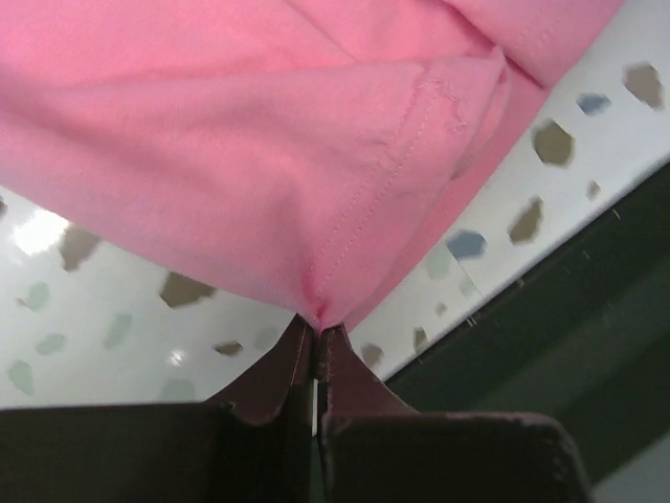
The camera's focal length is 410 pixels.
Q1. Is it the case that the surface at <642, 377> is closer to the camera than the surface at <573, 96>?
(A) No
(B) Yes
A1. A

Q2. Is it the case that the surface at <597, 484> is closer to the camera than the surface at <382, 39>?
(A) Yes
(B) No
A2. B

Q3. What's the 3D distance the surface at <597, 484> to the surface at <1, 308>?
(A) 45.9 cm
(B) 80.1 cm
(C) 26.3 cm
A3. C

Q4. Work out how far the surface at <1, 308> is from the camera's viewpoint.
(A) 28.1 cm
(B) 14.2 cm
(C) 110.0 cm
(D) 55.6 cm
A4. B

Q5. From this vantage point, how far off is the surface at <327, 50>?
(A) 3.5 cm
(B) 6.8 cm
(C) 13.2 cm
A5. C

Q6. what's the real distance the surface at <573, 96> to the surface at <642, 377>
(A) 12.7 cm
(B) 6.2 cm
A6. A

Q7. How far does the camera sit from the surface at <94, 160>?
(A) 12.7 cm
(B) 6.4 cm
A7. A

